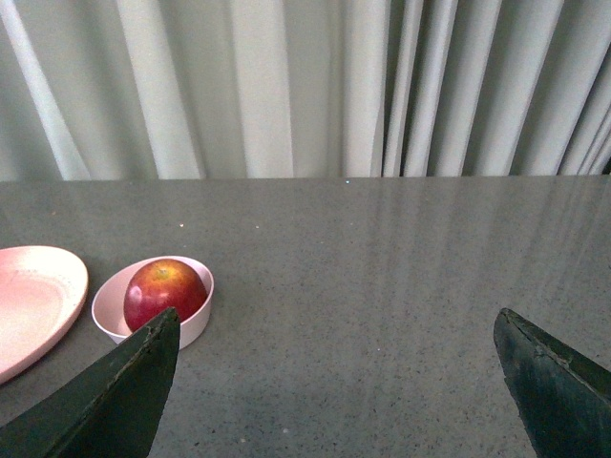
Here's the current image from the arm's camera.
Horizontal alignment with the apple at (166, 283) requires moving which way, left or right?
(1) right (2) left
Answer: (2)
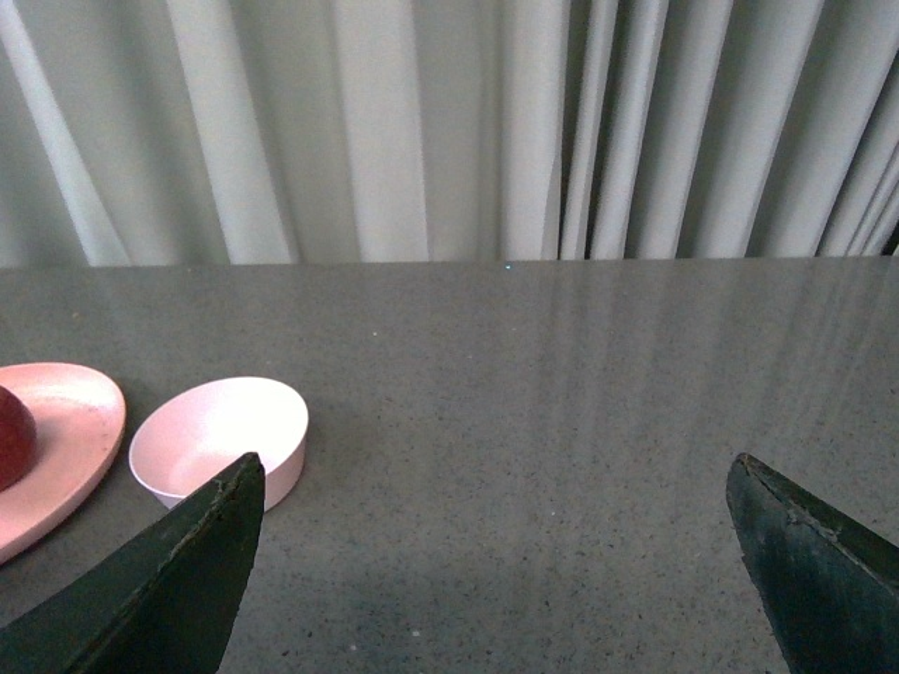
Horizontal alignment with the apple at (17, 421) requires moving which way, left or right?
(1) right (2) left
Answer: (2)
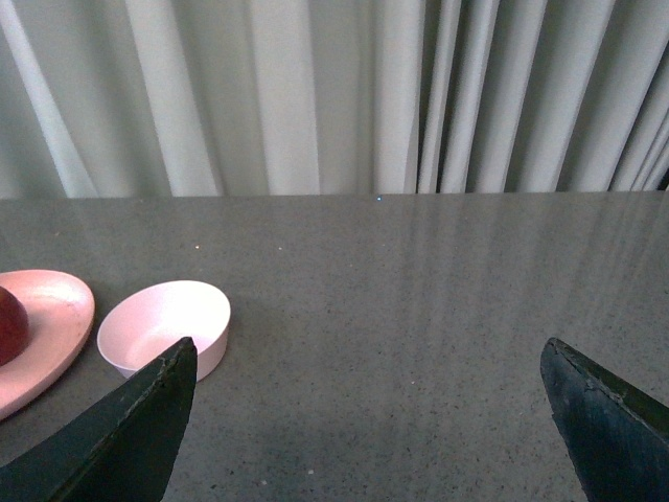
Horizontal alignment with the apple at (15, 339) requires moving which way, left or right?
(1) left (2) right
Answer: (1)
